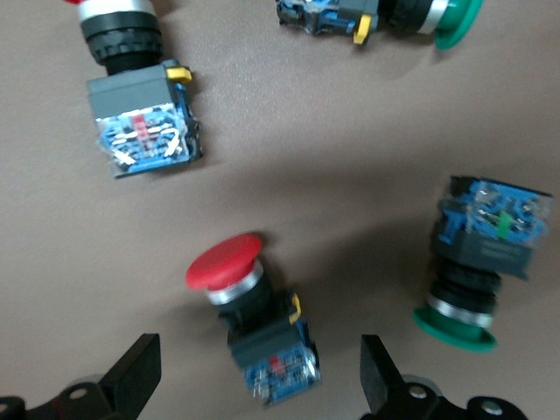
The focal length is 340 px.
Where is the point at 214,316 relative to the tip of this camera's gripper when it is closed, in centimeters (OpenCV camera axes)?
(-2.7, -0.6, 2.1)

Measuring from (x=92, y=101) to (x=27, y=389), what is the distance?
0.561ft

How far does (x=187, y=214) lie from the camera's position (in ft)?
0.568

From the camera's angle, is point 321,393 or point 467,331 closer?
point 467,331

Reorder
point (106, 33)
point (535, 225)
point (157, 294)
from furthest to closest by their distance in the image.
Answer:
point (157, 294) > point (535, 225) > point (106, 33)

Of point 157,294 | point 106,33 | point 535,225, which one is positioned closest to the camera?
point 106,33

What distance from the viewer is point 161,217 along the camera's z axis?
0.568 ft

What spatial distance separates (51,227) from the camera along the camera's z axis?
6.79 inches

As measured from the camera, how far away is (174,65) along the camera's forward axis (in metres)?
0.135

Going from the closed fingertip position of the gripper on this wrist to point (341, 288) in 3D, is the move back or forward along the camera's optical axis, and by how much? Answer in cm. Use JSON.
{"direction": "forward", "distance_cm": 1.9}

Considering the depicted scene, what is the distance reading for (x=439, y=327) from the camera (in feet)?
0.537

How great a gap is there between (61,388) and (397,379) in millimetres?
188

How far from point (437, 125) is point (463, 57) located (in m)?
0.033

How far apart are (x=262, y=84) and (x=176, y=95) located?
0.043 m

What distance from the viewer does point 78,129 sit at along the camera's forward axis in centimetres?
16.3

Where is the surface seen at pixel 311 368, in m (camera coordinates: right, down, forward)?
(0.014, 0.075, 0.164)

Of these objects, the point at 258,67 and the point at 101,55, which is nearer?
the point at 101,55

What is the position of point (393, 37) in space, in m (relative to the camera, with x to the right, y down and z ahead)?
(0.052, -0.083, 0.157)

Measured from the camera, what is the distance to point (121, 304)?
182 mm

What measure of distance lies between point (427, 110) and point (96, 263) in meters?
0.186

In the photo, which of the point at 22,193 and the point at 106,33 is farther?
the point at 22,193

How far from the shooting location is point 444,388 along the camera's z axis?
0.199 meters

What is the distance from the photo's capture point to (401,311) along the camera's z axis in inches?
7.38

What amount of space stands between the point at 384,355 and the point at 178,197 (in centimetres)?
11.8

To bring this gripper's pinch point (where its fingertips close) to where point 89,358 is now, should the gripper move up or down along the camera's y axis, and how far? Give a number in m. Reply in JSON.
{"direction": "down", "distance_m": 0.019}

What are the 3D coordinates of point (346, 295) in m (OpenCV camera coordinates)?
(0.035, 0.044, 0.185)

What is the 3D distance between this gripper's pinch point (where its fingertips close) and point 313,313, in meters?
0.036
